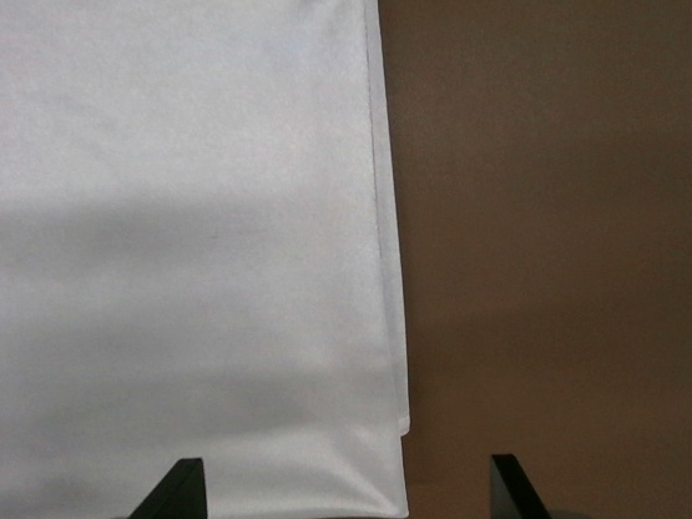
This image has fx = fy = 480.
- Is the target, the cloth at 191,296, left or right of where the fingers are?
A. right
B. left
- B
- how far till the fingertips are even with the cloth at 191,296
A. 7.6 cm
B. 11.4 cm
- A
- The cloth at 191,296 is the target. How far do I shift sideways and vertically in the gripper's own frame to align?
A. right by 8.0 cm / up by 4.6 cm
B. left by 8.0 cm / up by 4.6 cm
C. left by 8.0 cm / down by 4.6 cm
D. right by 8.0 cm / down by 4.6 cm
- B
